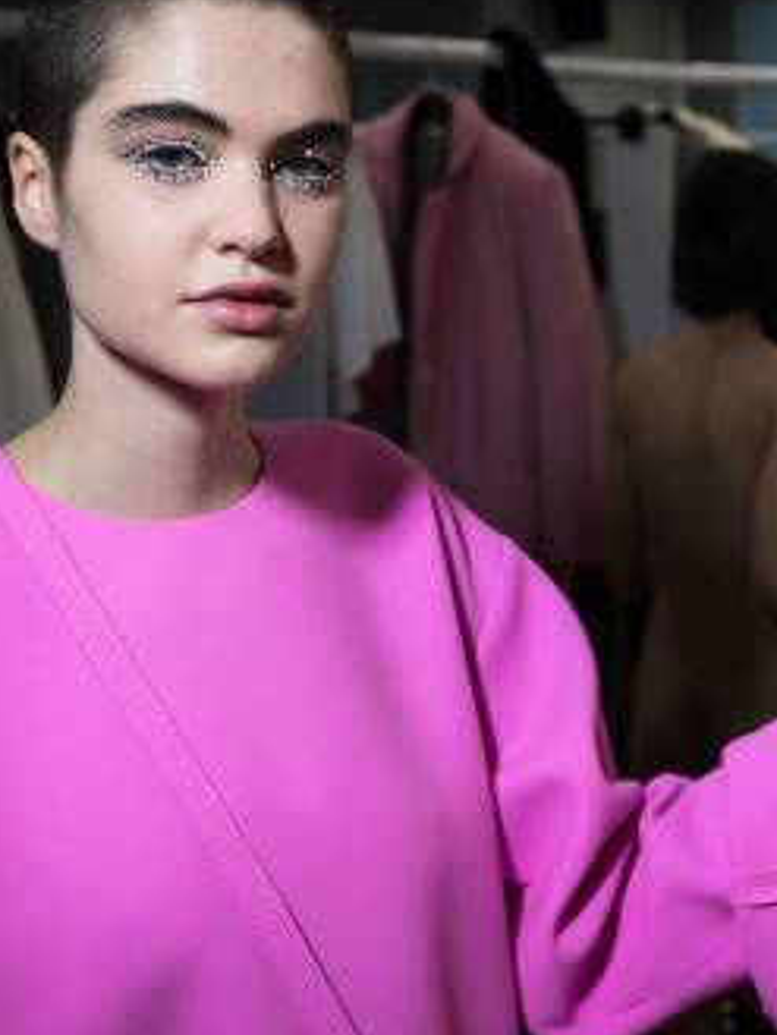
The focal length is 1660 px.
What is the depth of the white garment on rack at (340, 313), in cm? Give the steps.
Opposite edges: (362, 163), (256, 418)
Real span ≈ 36.8 cm
Apparent span = √((362 − 256)² + (418 − 163)²) = 276 px
Depth = focal length × real span / apparent span = 1660 × 36.8 / 276 = 221.3 cm
